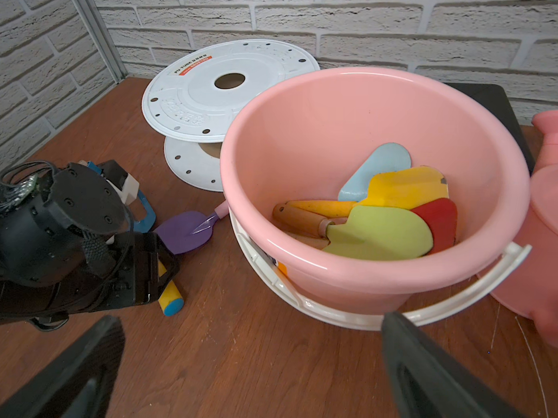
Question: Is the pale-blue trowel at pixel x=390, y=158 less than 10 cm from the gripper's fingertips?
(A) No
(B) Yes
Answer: A

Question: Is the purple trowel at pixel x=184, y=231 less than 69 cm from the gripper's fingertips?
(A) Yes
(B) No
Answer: A

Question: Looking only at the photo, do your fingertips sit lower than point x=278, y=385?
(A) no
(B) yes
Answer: A

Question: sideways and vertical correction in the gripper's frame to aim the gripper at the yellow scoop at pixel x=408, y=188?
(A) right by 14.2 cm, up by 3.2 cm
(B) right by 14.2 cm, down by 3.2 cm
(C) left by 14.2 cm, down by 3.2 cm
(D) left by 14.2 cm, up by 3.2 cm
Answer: B

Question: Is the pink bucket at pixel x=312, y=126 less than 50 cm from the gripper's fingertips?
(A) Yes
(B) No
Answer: A

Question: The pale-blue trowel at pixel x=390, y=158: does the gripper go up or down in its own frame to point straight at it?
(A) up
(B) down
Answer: B

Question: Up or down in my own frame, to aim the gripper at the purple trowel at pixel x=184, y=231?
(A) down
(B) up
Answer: A

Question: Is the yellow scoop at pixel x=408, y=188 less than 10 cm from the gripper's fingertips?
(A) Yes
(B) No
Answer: B

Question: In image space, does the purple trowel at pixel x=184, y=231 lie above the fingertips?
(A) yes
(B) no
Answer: A

